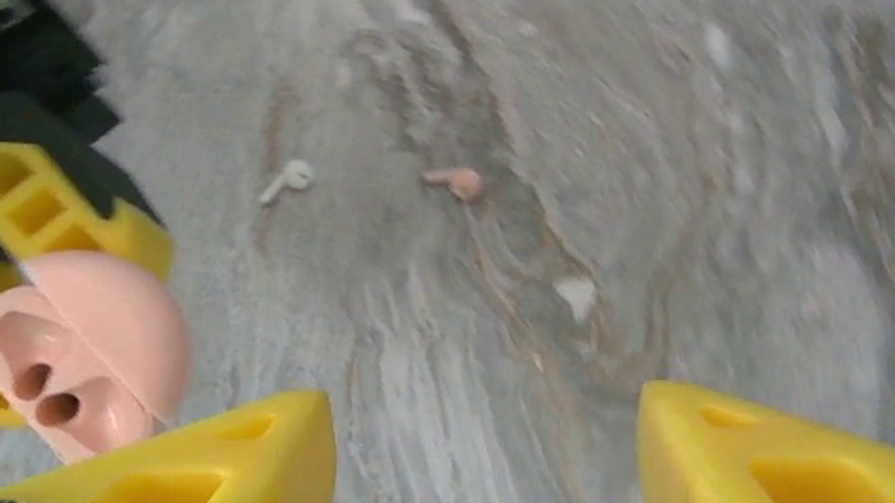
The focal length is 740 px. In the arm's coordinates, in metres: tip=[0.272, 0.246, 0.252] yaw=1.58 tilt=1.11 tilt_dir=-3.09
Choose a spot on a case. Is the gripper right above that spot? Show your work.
Case: at (78, 360)
Going straight down, the gripper lands: below the picture
Error right in the picture ≈ -0.096 m
Error up in the picture ≈ 0.034 m
Picture right, in the arm's axes = (cos(yaw), sin(yaw)) = (cos(1.58), sin(1.58)) = (-0.009, 1.000)
Picture up, in the arm's axes = (-sin(yaw), cos(yaw)) = (-1.000, -0.009)
Move = error right · picture right + error up · picture up = -0.096 · (-0.009, 1.000) + 0.034 · (-1.000, -0.009) = (-0.033, -0.096) m
New position = tip + move = (0.272, 0.246) + (-0.033, -0.096) = (0.239, 0.150) m
Distance to move = √((-0.033)² + (-0.096)²) = 0.102 m
Lined up (within 0.02 m)? 0.102 ≥ 0.02, so no
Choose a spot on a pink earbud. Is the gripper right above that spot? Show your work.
Pink earbud: at (458, 186)
Going straight down, the gripper lands: below the picture
Error right in the picture ≈ -0.033 m
Error up in the picture ≈ 0.197 m
Picture right, in the arm's axes = (cos(yaw), sin(yaw)) = (cos(1.58), sin(1.58)) = (-0.009, 1.000)
Picture up, in the arm's axes = (-sin(yaw), cos(yaw)) = (-1.000, -0.009)
Move = error right · picture right + error up · picture up = -0.033 · (-0.009, 1.000) + 0.197 · (-1.000, -0.009) = (-0.197, -0.035) m
New position = tip + move = (0.272, 0.246) + (-0.197, -0.035) = (0.075, 0.211) m
Distance to move = √((-0.197)² + (-0.035)²) = 0.200 m
Lined up (within 0.02 m)? 0.200 ≥ 0.02, so no
